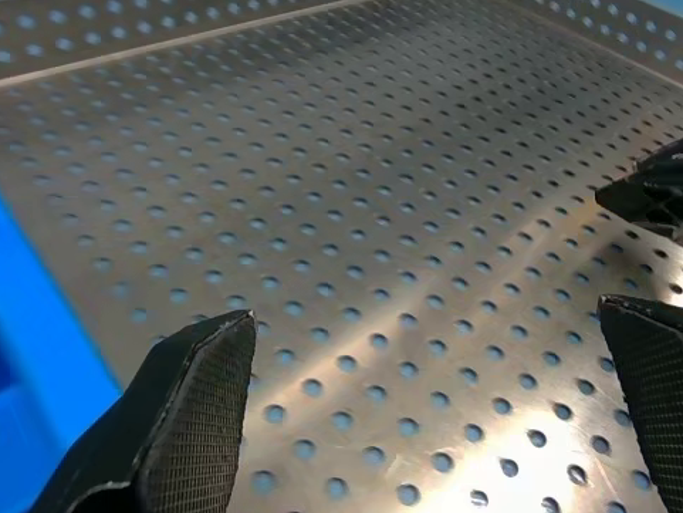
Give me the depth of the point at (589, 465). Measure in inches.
It's 7.9in away.

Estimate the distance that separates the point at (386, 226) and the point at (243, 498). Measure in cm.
About 14.3cm apart.

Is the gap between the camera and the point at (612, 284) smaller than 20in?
yes

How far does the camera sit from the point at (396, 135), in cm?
It's 33.0cm away.

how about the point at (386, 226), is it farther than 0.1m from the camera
yes

